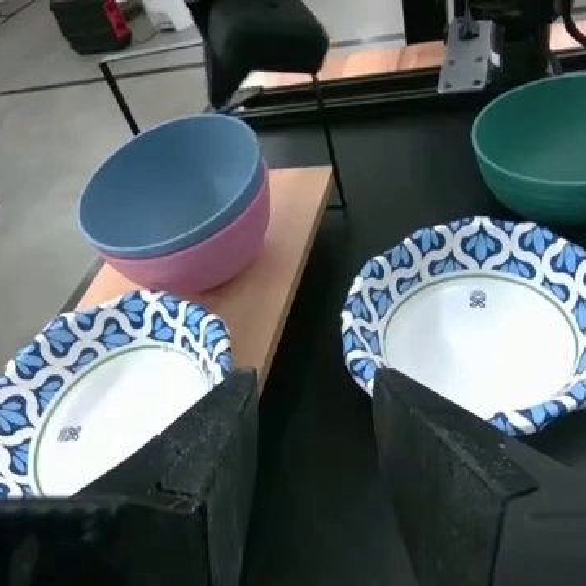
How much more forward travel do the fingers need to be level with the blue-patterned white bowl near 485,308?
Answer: The blue-patterned white bowl near 485,308 lies ahead of the gripper tips, along the gripper axis, by 10.8 inches.
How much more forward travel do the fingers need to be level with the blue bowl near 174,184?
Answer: The blue bowl near 174,184 lies ahead of the gripper tips, along the gripper axis, by 14.5 inches.
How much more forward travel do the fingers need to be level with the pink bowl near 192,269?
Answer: The pink bowl near 192,269 lies ahead of the gripper tips, along the gripper axis, by 10.2 inches.
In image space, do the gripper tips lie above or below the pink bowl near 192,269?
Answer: The gripper tips appear below the pink bowl near 192,269 in the photo.
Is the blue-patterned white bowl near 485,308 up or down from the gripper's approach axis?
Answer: To aim directly at the blue-patterned white bowl near 485,308, the end effector must shift, in its own frame, down.
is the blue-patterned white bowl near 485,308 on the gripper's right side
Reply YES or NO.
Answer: YES
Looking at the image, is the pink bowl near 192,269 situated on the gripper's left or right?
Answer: With respect to the fingers, the pink bowl near 192,269 is located on the left.
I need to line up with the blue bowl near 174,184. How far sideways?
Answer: To be in line with the blue bowl near 174,184, the fingertips should slide 3.7 inches to the left.
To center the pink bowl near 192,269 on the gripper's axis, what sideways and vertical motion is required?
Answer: Aligning the claw with the pink bowl near 192,269 in gripper coordinates takes 2.5 inches to the left and 2.0 inches down.
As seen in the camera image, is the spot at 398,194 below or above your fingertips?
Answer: In the camera image, the spot at 398,194 is above the fingertips.
